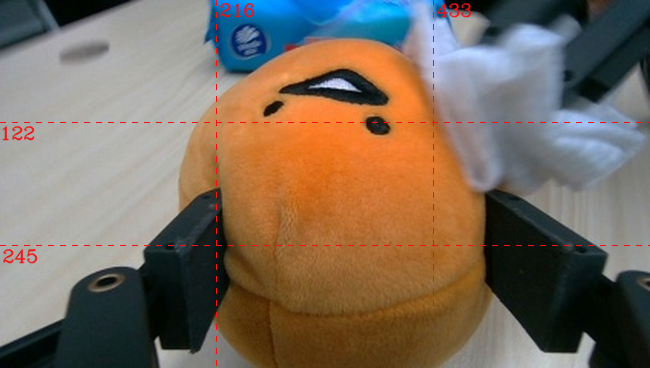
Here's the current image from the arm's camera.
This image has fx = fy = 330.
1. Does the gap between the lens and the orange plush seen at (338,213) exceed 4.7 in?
no
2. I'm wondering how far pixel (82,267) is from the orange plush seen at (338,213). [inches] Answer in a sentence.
The direct distance between the orange plush seen at (338,213) and pixel (82,267) works out to 7 in.
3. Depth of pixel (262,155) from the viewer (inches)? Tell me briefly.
Pixel (262,155) is at a depth of 3 in.
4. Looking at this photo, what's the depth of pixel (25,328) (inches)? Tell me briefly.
The depth of pixel (25,328) is 6 in.
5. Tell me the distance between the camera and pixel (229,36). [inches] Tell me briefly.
The picture puts pixel (229,36) at a depth of 11 in.
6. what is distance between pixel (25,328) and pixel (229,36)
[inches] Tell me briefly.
Going straight from pixel (25,328) to pixel (229,36) covers 9 in.
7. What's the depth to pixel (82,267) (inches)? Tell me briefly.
Pixel (82,267) has a depth from the camera of 7 in.
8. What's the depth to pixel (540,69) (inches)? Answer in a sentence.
Relative to the camera, pixel (540,69) sits at a depth of 3 in.
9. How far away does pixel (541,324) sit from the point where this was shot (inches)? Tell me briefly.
The depth at pixel (541,324) is 3 in.
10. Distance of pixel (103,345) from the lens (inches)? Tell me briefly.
Along the camera's viewing axis, pixel (103,345) is 2 in out.
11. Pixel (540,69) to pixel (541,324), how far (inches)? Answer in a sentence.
Measured point to point, pixel (540,69) and pixel (541,324) are 2 in apart.
